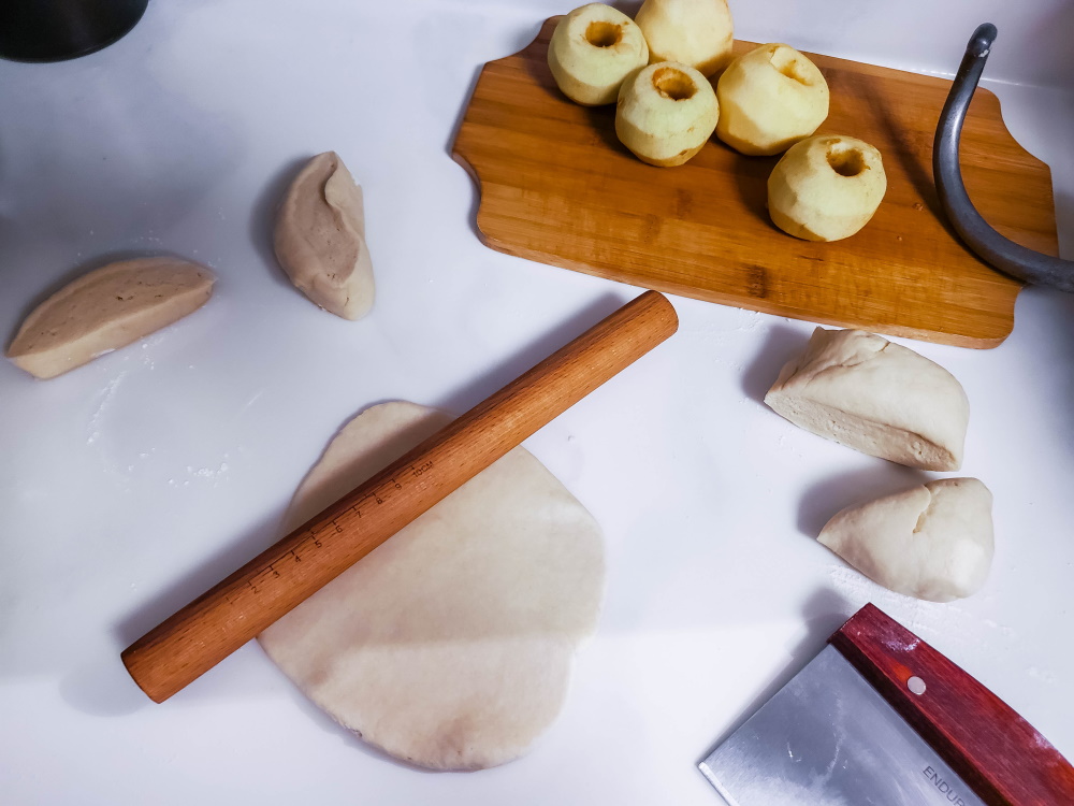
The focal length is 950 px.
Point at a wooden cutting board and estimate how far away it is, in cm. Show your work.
Position in the image: (727, 211)
Opposite edges: (452, 155), (1054, 245)
Span in the image = √((1054 - 452)² + (245 - 155)²) = 609 px
Physical span ≈ 37.2 cm
Distance from the camera = focal length · physical span / span in the image = 950 · 37.2 / 609 = 58.0 cm
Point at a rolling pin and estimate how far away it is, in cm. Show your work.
Position in the image: (388, 502)
Opposite edges: (134, 678), (667, 304)
Span in the image = √((667 - 134)² + (678 - 304)²) = 651 px
Physical span ≈ 31.7 cm
Distance from the camera = focal length · physical span / span in the image = 950 · 31.7 / 651 = 46.3 cm
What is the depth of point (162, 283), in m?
0.536
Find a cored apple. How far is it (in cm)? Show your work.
Position in the image: (826, 187)
Opposite edges: (769, 214), (883, 161)
Span in the image = √((883 - 769)² + (214 - 161)²) = 126 px
Physical span ≈ 7.2 cm
Distance from the camera = focal length · physical span / span in the image = 950 · 7.2 / 126 = 54.3 cm
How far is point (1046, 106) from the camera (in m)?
0.660
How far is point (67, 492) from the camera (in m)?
0.497
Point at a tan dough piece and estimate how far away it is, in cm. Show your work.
Position in the image: (446, 605)
Opposite edges: (423, 766), (449, 418)
Span in the image = √((449 - 423)² + (766 - 418)²) = 349 px
Physical span ≈ 17.3 cm
Distance from the camera = focal length · physical span / span in the image = 950 · 17.3 / 349 = 47.1 cm
